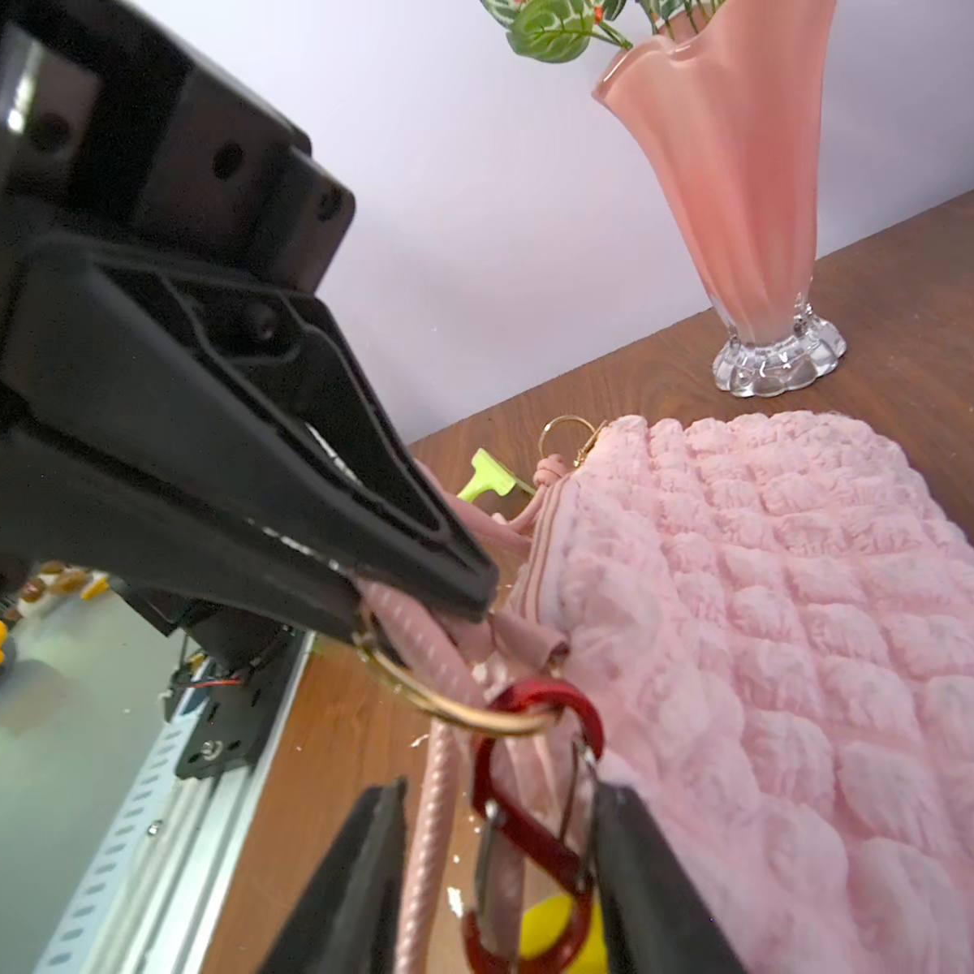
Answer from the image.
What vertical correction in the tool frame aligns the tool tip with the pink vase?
Up 137 millimeters.
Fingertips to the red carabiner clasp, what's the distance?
11 millimeters.
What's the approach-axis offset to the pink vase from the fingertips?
323 millimeters.
